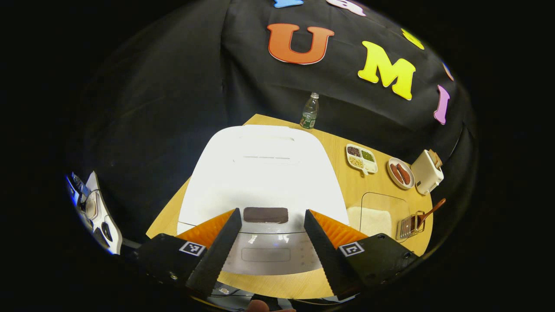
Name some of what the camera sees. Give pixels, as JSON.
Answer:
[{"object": "closed rice cooker", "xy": [264, 173]}]

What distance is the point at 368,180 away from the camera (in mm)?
396

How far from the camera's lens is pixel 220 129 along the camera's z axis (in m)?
0.758

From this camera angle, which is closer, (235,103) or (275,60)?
(275,60)

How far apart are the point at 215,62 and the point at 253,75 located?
0.222m

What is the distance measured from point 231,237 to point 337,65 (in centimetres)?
70.4

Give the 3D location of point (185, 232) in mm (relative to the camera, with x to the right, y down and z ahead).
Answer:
(-80, 76, 83)

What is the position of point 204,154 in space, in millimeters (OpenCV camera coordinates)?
(-125, -4, 215)

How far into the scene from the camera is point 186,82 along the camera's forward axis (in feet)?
1.425

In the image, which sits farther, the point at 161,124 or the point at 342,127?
the point at 342,127

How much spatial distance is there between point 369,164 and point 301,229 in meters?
0.446

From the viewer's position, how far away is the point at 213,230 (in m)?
0.098

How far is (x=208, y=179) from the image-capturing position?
7.19 inches

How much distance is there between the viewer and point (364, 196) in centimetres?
34.6

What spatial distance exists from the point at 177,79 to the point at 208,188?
0.591m

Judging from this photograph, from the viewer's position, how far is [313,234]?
113 mm

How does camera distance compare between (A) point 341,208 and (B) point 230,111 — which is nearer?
(A) point 341,208

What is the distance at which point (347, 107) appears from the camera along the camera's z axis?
1.802 ft
